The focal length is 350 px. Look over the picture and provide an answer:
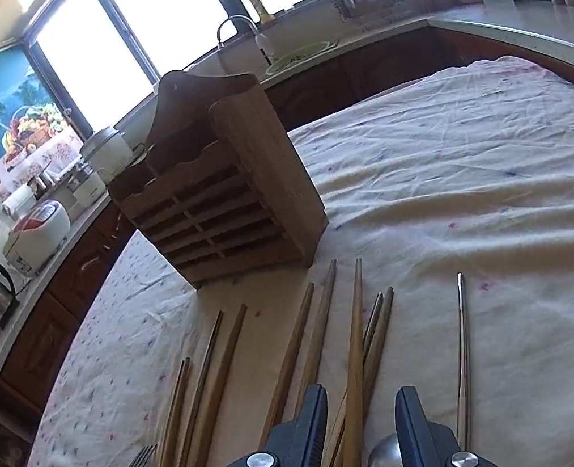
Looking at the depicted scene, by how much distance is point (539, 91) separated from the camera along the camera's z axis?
31.7cm

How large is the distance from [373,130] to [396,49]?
36.43 inches

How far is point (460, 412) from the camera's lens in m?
0.121

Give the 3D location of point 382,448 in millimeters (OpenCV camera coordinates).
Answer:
(38, 91, 124)

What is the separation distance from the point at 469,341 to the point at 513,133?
22.6 centimetres

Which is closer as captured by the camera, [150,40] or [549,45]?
[549,45]

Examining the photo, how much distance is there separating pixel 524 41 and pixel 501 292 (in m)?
0.487

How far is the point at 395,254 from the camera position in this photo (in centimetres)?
22.4

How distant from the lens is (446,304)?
17.2 cm

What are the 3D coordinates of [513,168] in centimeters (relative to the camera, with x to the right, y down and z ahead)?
(17.2, -6.0, 23.0)

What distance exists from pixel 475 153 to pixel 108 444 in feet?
1.346

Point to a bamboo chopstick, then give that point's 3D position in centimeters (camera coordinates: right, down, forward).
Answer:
[353,425], at (2.8, 8.5, 13.7)

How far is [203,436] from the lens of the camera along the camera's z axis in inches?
7.30

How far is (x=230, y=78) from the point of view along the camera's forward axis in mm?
253

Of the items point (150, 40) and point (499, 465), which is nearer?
point (499, 465)

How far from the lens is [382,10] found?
1.327m

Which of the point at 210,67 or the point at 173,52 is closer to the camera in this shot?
the point at 210,67

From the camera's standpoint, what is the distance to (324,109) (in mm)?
1303
